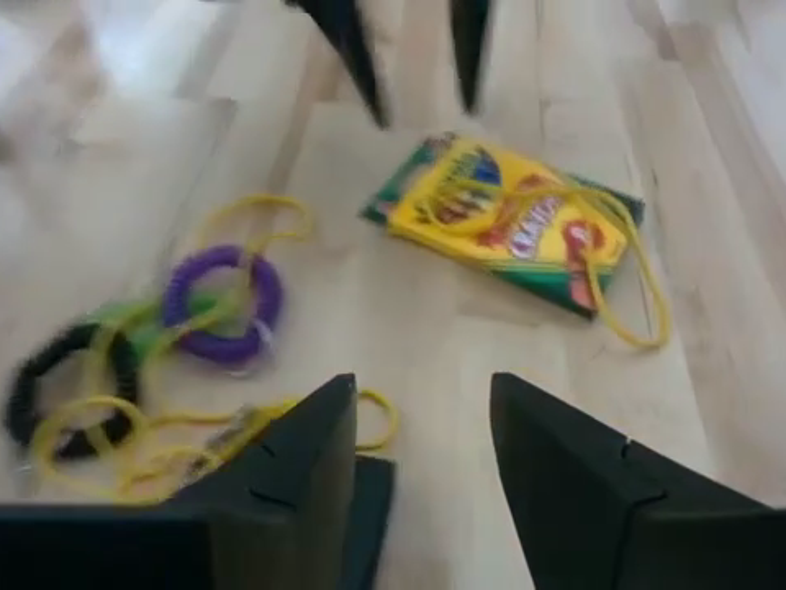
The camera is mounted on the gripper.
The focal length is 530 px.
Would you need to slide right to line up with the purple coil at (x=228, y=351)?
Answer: No.
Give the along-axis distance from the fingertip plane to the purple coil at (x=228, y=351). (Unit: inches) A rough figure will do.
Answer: 3 in.
